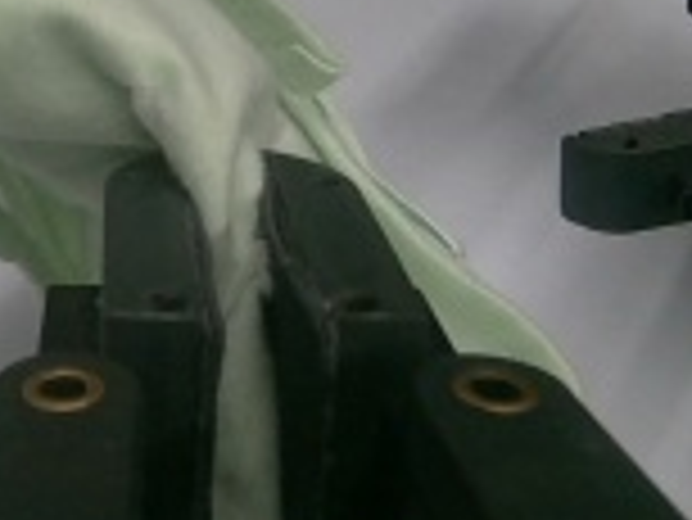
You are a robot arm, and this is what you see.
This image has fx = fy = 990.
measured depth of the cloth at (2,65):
4 in
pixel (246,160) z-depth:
4 in
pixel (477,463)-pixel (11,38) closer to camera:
pixel (477,463)
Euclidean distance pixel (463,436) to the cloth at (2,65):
2 in
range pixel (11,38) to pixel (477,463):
2 in
